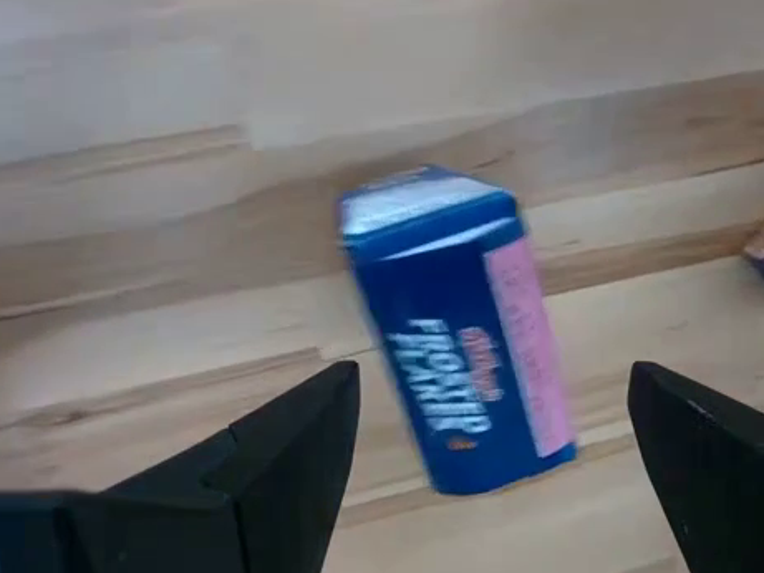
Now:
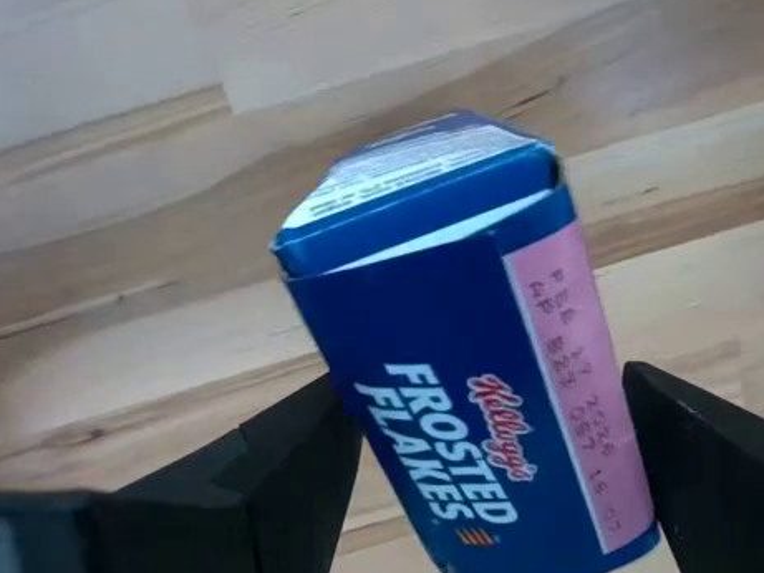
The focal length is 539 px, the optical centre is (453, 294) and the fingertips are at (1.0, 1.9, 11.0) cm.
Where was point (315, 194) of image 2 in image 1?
[358, 216]
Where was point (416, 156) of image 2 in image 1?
[422, 195]
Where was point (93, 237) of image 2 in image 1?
[109, 238]
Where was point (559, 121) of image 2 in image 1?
[509, 181]
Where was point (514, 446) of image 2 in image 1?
[488, 376]
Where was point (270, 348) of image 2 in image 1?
[259, 345]
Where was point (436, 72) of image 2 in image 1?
[421, 134]
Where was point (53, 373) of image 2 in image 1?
[46, 355]
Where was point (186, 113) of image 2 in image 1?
[203, 145]
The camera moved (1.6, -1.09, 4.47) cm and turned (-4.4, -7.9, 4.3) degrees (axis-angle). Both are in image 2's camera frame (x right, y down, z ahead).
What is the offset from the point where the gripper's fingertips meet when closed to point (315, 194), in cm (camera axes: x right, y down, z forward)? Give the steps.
In image 1: (358, 216)
Lens distortion: small
With the camera's turn undone = (358, 216) rotated by (4.4, 7.9, -4.3) degrees = (425, 179)
Parallax in x = 425 - 315 = 110 px
Pixels from centre = 425 - 453 = -28 px
Depth = (focal length * move right - pixels from centre * move ahead) / parallax = (539 * 1.6 - (-28) * 4.47) / 110 = (862.4 - (-125.16)) / 110 = 987.56 / 110 = 9.0 cm
Right of the camera = (x - centre x) * depth / focal length = (315 - 453) * 9.0 / 539 = -2.3 cm
Down from the camera = (y - centre y) * depth / focal length = (194 - 294) * 9.0 / 539 = -1.7 cm
From the fingertips = (right, down, depth) - fingertips = (-2.3, -1.7, 9.0) - (1.0, 1.9, 11.0) = (-3.3, -3.6, -2.0) cm
Is that point where the fingertips would close? no
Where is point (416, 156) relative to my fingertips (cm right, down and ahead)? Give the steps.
In image 1: (422, 195)
Lens distortion: small
With the camera's turn undone = (422, 195) rotated by (4.4, 7.9, -4.3) degrees = (487, 151)
Parallax in x = 487 - 416 = 71 px
Pixels from centre = 487 - 453 = 34 px
Depth = (focal length * move right - pixels from centre * move ahead) / parallax = (539 * 1.6 - 34 * 4.47) / 71 = (862.4 - 151.98) / 71 = 710.42 / 71 = 10.0 cm
Right of the camera = (x - centre x) * depth / focal length = (416 - 453) * 10.0 / 539 = -0.7 cm
Down from the camera = (y - centre y) * depth / focal length = (156 - 294) * 10.0 / 539 = -2.6 cm
From the fingertips = (right, down, depth) - fingertips = (-0.7, -2.6, 10.0) - (1.0, 1.9, 11.0) = (-1.7, -4.5, -1.0) cm
Is that point where the fingertips would close? no
